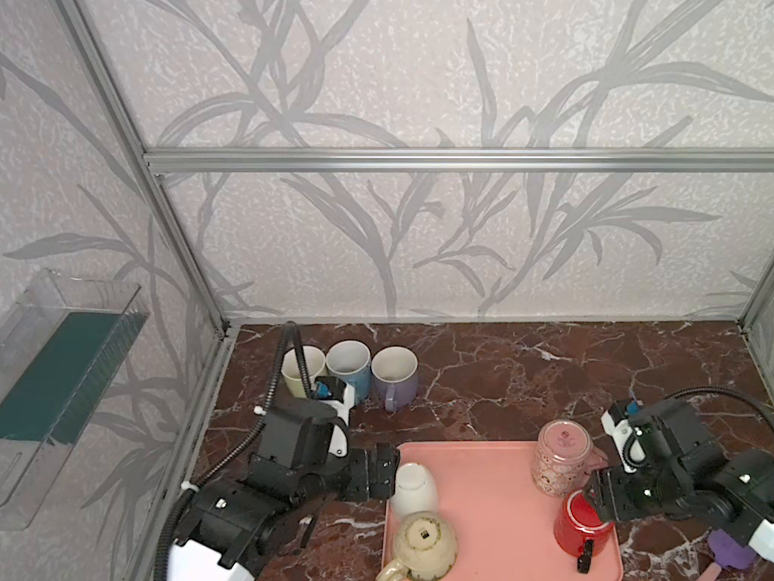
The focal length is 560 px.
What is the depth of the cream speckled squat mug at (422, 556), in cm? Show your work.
Opposite edges: (393, 546), (452, 567)
Real size ≈ 9.4 cm
Size in pixels = √((452 - 393)² + (567 - 546)²) = 63 px
Distance = focal length · real size / size in pixels = 560 · 9.4 / 63 = 83.6 cm
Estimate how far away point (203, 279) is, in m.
1.161
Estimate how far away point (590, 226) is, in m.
1.105
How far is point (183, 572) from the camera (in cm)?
45.6
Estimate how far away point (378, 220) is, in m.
1.085
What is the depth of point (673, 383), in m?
1.133
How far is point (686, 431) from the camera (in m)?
0.581
